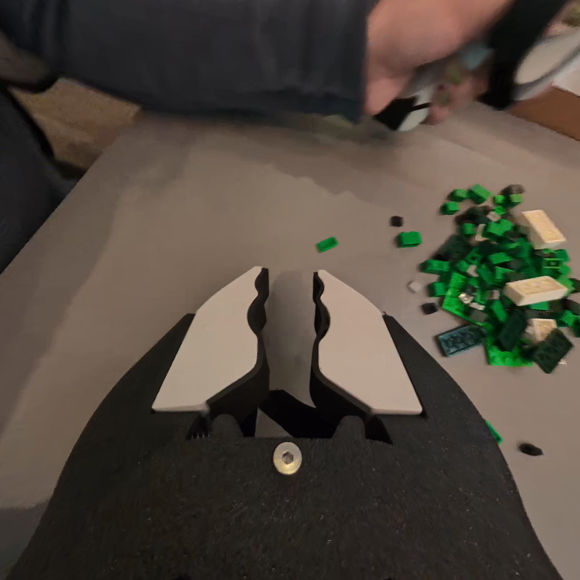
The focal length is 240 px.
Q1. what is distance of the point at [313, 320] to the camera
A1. Around 18.2 centimeters.

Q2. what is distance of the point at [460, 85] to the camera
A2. Around 16.3 centimeters.

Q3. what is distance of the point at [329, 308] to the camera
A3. Around 9.7 centimeters.

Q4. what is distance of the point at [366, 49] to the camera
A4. Around 15.5 centimeters.

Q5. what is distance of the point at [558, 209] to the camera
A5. Around 22.3 centimeters.

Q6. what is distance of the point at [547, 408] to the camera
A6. Around 17.7 centimeters.

